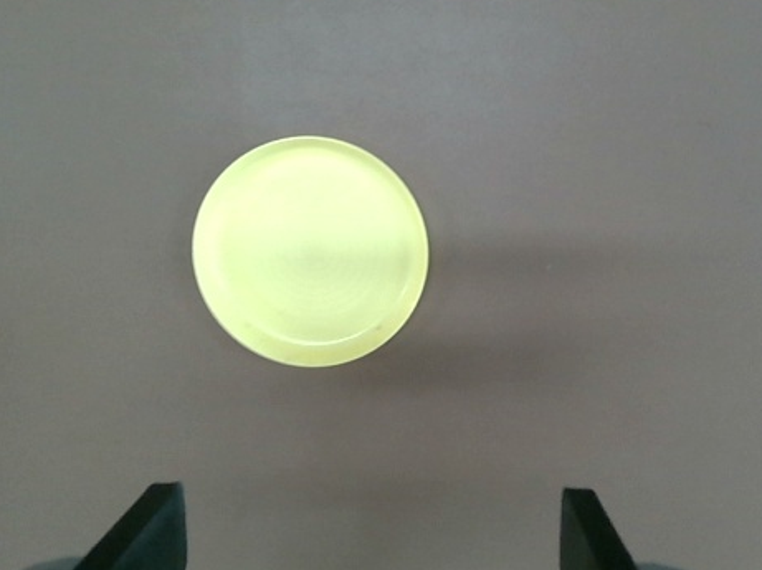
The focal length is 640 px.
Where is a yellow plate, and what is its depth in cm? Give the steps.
Pixel: (313, 250)
Endpoints: (192, 251), (428, 251)
Apparent size = 428 - 192 = 236 px
Actual size ≈ 18.9 cm
Depth = focal length × actual size / apparent size = 640 × 18.9 / 236 = 51.3 cm
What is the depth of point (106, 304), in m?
0.527
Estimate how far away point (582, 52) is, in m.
0.498
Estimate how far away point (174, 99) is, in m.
0.498
